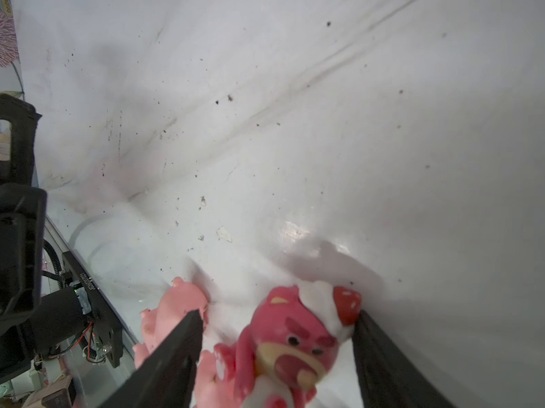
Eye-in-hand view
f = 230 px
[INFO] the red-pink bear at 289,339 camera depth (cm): 8.5
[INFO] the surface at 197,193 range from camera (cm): 14.7
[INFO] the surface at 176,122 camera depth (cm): 14.7
